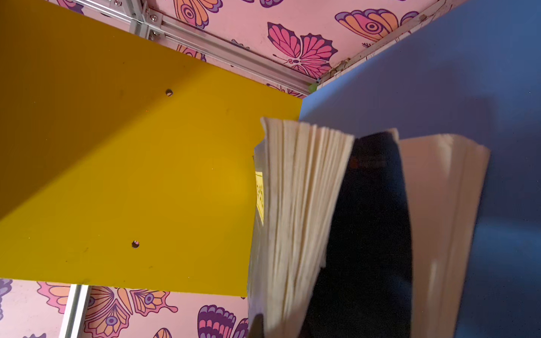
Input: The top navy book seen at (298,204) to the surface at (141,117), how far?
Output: 197 mm
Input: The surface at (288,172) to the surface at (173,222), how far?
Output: 186 mm
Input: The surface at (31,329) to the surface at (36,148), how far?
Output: 498 mm
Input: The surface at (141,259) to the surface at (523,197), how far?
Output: 251 mm
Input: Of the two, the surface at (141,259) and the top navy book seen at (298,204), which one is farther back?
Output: the surface at (141,259)
